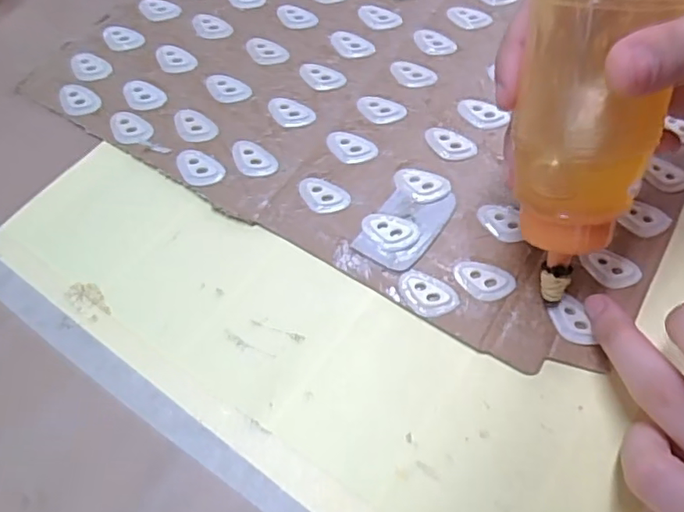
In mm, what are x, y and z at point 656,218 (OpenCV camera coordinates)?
(143, -17, 263)

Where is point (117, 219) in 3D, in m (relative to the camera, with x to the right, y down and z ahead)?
(-0.105, -0.017, 0.272)

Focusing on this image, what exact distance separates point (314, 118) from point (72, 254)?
132 millimetres

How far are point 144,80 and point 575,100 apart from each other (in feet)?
0.729

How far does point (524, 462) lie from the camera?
21.7 centimetres

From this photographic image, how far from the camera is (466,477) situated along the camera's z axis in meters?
0.213

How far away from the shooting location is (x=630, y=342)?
215 millimetres

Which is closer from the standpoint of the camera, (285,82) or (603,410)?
(603,410)

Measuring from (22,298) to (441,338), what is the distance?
18.1 cm

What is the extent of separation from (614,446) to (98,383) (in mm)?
203

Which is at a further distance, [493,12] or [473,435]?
[493,12]

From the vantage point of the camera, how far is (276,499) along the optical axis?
210 mm

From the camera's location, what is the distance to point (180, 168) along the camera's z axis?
11.10 inches

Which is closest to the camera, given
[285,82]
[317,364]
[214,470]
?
[214,470]

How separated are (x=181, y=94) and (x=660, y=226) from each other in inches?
9.60

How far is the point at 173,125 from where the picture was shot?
0.962 ft

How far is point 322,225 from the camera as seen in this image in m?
0.267

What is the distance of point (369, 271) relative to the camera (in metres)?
0.254

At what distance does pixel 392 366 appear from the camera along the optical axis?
23.7 cm

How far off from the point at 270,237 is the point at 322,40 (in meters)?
0.128

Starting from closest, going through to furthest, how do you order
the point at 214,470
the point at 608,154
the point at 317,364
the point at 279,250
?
the point at 608,154, the point at 214,470, the point at 317,364, the point at 279,250

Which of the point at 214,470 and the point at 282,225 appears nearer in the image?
the point at 214,470

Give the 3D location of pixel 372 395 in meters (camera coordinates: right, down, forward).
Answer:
(0.012, 0.056, 0.231)
